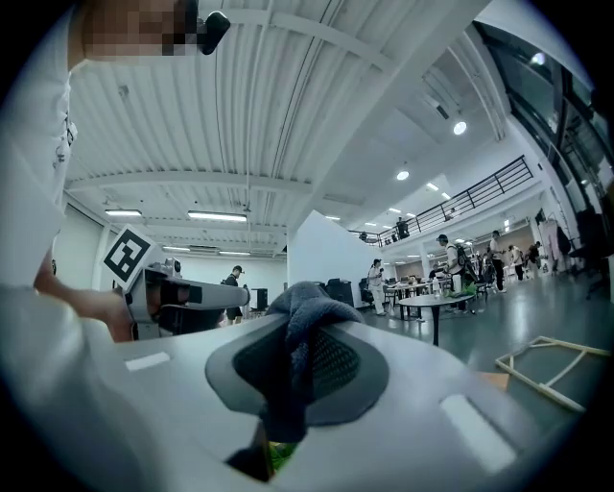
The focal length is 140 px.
Q: Relative to the spot at [266, 168], how far back does the spot at [215, 223] sit in m? Answer in JSON.
A: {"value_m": 1.55}
Q: How far off is the spot at [215, 223] from the spot at [366, 298] in m? Answer in JSON.
A: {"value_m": 5.09}
Q: Give me the direct distance from the spot at [276, 207] to the spot at [266, 168]. Report lengths in m. Answer in JSON.
A: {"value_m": 1.14}
Q: need distance the spot at [293, 256] to the spot at [319, 130]
Report lengths in m. Answer in JSON.
A: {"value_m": 2.93}
Q: Which would the camera see as farther away: the spot at [366, 298] or the spot at [319, 130]? Answer in JSON.
A: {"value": "spot at [366, 298]"}
Q: Estimate the distance between the camera and the spot at [293, 256]. Report lengths in m. Answer in JSON.
A: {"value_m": 3.80}
Q: Find the depth of the spot at [339, 298]. Report lengths in m. Answer in JSON.
A: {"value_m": 3.35}
Q: At what distance from the camera does the spot at [276, 207] appear in m? Answer in JSON.
A: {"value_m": 3.10}
